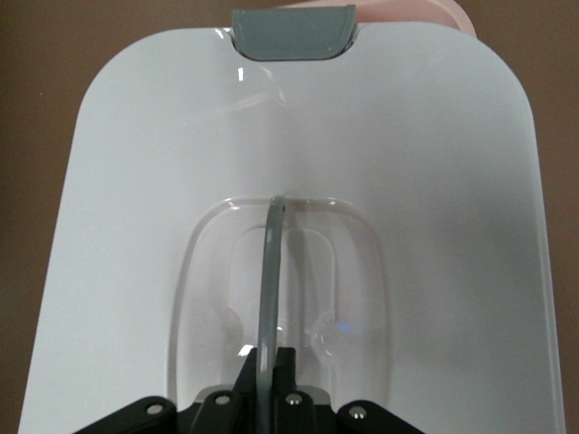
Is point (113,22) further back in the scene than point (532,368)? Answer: Yes.
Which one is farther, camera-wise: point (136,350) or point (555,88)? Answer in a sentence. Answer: Of point (136,350) and point (555,88), the one farther from the camera is point (555,88).
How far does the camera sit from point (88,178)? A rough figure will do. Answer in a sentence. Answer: Point (88,178) has a depth from the camera of 207 millimetres.
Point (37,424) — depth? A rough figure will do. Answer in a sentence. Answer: The distance between the lens and point (37,424) is 172 millimetres.
